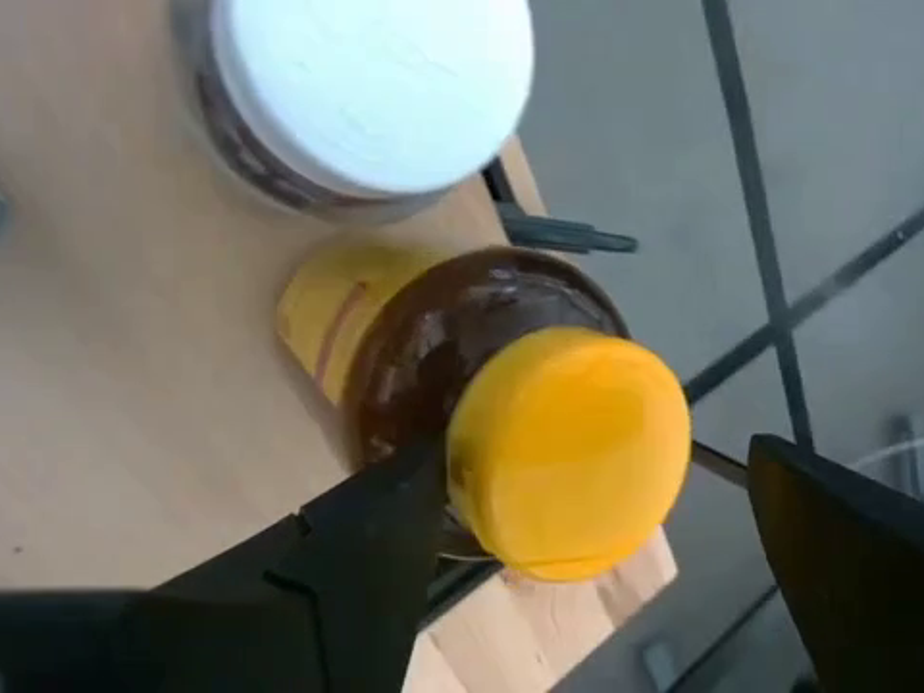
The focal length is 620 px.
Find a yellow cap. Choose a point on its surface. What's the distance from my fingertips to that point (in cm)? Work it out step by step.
Where the fingertips would meet: at (605, 457), depth ≈ 10.9 cm
Yellow cap: at (572, 455), depth ≈ 11.4 cm
Forward = object depth - fingertip depth = 11.4 - 10.9 = 0.5 cm
Right of the fingertips ≈ -0.5 cm
Down from the fingertips ≈ 0.0 cm
Total distance = √(forward² + right² + down²) = √(0.5² + (-0.5)² + 0.0²) = 0.7 cm
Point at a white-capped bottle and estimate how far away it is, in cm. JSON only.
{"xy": [368, 87], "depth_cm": 9.7}
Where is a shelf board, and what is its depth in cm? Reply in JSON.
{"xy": [110, 385], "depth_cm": 18.9}
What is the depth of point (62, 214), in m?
0.174
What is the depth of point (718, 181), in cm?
152.2
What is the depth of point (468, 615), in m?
0.332
